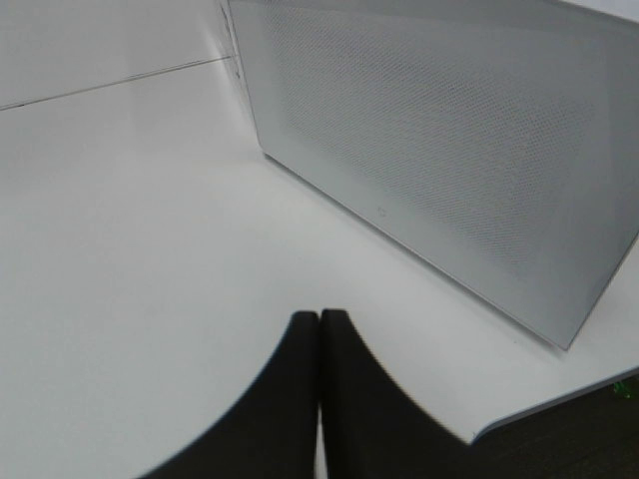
What distance separates the spot at x=226, y=381 from the camera?
=> approx. 0.369 metres
What distance separates the spot at x=227, y=318 from the camera?
=> approx. 0.405 metres
What distance separates the spot at x=518, y=105 from the camera?
=> approx. 0.261 metres
What distance separates the spot at x=564, y=356 from the camera?
=> approx. 0.362 metres
What distance separates the spot at x=116, y=59 from the camera?
=> approx. 0.659 metres
What distance separates the spot at x=534, y=161 from the camera?
=> approx. 0.272 metres
For this image, determine the depth of the spot at x=567, y=85.
=> approx. 0.235 metres
The spot at x=518, y=105 to the spot at x=116, y=59, how far?
=> approx. 0.566 metres
